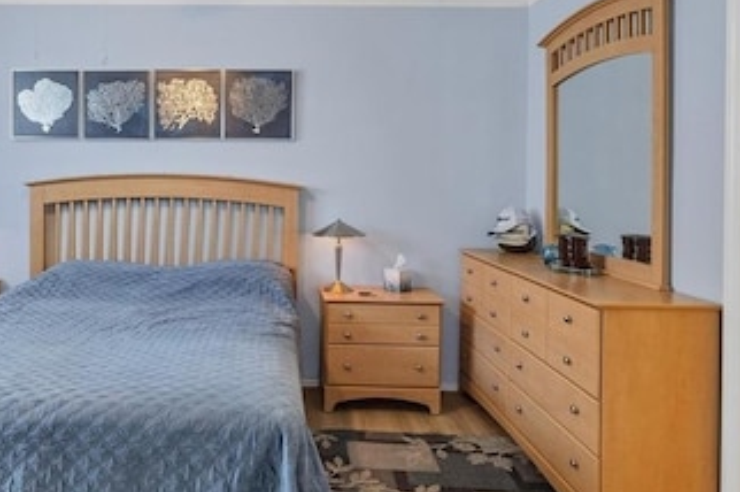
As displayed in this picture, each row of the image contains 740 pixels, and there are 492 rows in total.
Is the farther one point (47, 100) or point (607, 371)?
point (47, 100)

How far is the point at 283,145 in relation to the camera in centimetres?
384

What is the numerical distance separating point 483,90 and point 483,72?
0.38 ft

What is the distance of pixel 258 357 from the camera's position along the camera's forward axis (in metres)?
2.28

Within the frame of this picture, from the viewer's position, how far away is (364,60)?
12.7ft

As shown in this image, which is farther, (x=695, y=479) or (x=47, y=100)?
(x=47, y=100)

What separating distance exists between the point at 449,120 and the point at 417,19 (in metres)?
0.68

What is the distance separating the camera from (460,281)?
13.5 feet

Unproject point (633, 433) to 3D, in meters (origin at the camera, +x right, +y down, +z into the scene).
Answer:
(0.90, 0.65, 2.48)

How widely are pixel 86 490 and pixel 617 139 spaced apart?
270 cm

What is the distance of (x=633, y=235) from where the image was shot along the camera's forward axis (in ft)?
9.86

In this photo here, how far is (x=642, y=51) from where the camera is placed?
2.86 m

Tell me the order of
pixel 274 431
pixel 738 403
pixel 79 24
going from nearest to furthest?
1. pixel 274 431
2. pixel 738 403
3. pixel 79 24

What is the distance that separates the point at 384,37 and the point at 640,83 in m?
1.57

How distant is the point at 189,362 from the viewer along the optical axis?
85.5 inches

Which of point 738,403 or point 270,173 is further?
point 270,173

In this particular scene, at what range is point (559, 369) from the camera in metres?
2.77

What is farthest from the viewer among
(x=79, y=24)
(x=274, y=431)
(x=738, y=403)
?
(x=79, y=24)

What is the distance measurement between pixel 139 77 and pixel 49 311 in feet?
5.39

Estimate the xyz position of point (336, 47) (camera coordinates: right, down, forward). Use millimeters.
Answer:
(-227, -1276, 3836)

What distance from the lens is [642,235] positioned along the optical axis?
9.63 ft

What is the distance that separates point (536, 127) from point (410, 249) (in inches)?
42.3

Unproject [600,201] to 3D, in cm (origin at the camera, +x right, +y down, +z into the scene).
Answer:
(110, -24, 330)
